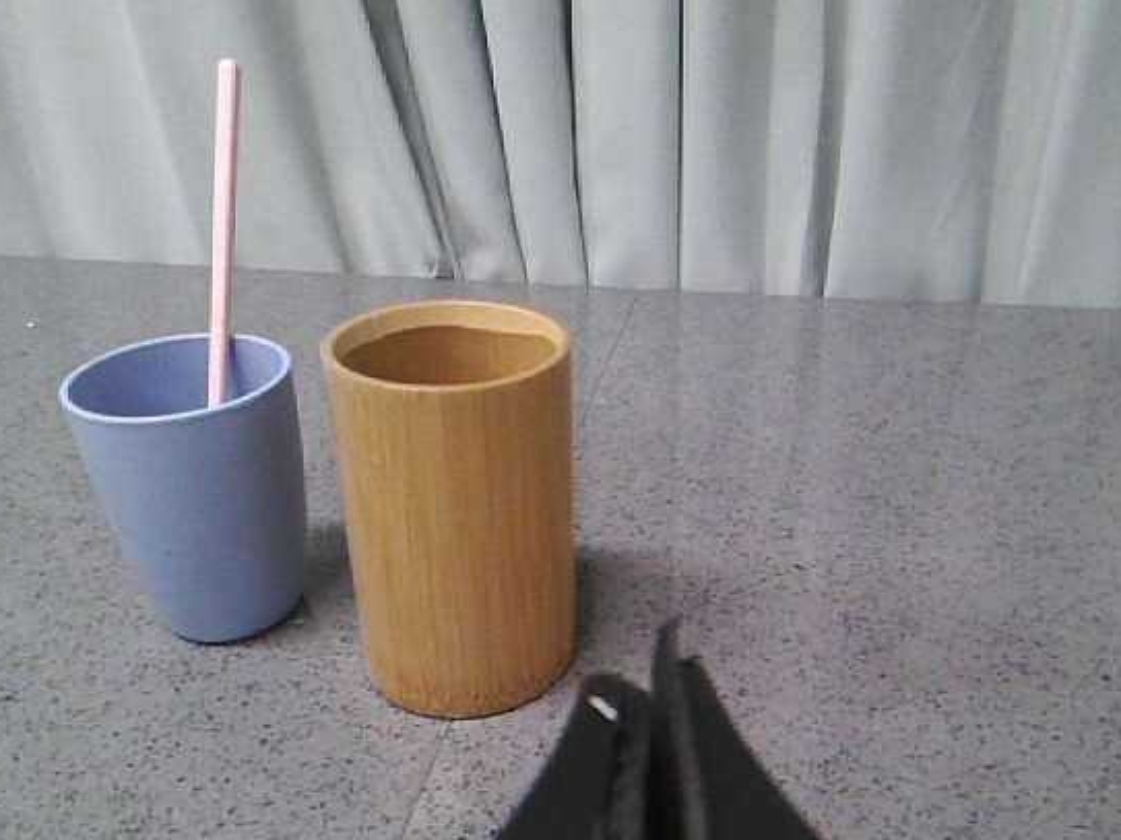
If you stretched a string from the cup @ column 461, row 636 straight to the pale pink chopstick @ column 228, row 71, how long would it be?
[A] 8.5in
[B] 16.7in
[A]
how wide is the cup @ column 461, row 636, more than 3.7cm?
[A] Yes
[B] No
[A]
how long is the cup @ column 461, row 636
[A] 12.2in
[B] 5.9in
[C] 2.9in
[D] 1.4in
[B]
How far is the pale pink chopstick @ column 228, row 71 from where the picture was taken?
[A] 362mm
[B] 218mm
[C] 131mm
[A]
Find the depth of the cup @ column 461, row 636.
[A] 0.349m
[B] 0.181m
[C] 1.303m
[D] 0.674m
[A]
